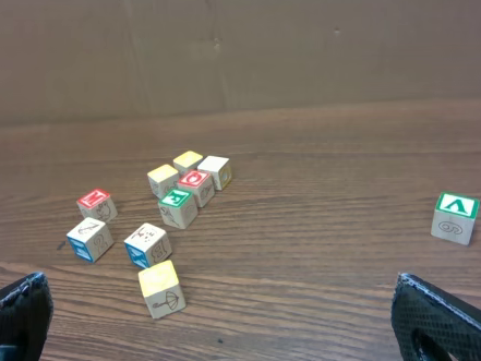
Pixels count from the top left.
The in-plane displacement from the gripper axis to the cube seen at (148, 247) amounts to 2.6 in to the left and 5.3 in down.
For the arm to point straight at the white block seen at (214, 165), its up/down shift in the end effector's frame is 4.4 in down.
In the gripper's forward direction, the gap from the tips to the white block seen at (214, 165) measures 12.6 in.
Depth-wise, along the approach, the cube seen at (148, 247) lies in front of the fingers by 7.6 in.
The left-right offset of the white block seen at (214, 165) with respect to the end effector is 0.3 in to the left.
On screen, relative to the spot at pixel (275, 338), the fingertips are higher.
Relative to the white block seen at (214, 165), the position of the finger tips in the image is lower.
